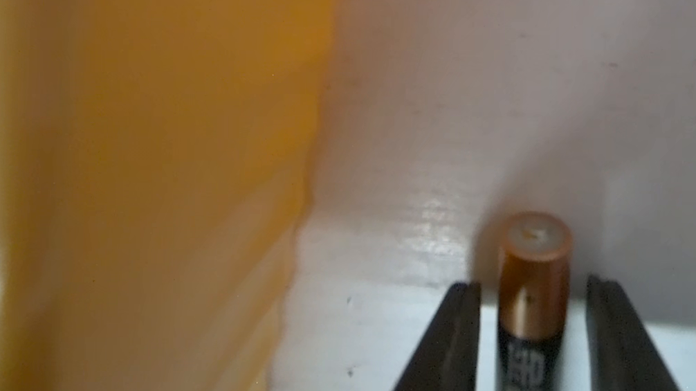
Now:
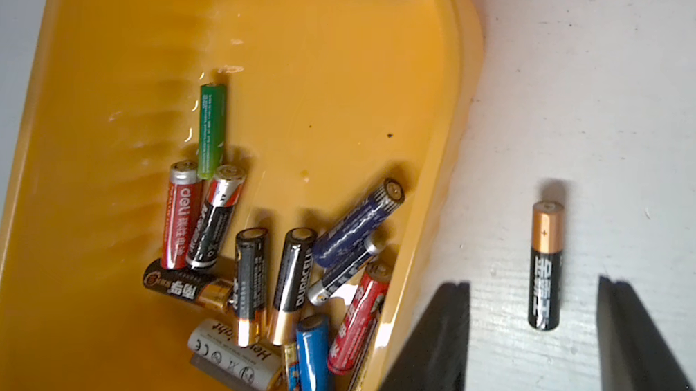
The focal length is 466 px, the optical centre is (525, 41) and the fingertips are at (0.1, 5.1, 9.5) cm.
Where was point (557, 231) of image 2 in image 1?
[557, 290]
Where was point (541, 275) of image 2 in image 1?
[522, 380]
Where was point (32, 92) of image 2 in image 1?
out of view
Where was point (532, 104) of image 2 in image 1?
out of view
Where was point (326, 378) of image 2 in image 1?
out of view
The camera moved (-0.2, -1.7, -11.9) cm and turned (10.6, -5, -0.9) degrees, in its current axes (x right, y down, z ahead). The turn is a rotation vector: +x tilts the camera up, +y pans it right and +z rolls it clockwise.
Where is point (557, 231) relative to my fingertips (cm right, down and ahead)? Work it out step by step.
Same point in image 1: (557, 290)
Lens distortion: small
Without the rotation = (557, 290) rotated by (-10.6, 5, 0.9) degrees = (600, 419)
Shift in y = 419 - 231 = 188 px
Pixels from centre = 419 - 41 = 378 px
Depth = (focal length * move down - pixels from centre * move ahead) / shift = (466 * (-1.7) - 378 * (-11.9)) / 188 = (-792.2 - (-4498.2)) / 188 = 3706 / 188 = 19.7 cm
Right of the camera: about 1.4 cm
Down from the camera: about 7.5 cm
From the fingertips = (right, down, depth) - fingertips = (1.4, 7.5, 19.7) - (0.1, 5.1, 9.5) = (1.3, 2.4, 10.2) cm
Between the fingers? no
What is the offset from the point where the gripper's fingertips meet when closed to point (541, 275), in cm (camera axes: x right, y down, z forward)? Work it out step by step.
Same point in image 1: (522, 380)
Lens distortion: small
Without the rotation = (522, 380) rotated by (-10.6, 5, 0.9) degrees = (559, 536)
Shift in y = 536 - 275 = 261 px
Pixels from centre = 536 - 41 = 495 px
Depth = (focal length * move down - pixels from centre * move ahead) / shift = (466 * (-1.7) - 495 * (-11.9)) / 261 = (-792.2 - (-5890.5)) / 261 = 5098.3 / 261 = 19.5 cm
Right of the camera: about 0.7 cm
Down from the camera: about 9.1 cm
From the fingertips = (right, down, depth) - fingertips = (0.7, 9.1, 19.5) - (0.1, 5.1, 9.5) = (0.6, 4.0, 10.0) cm
Between the fingers? no
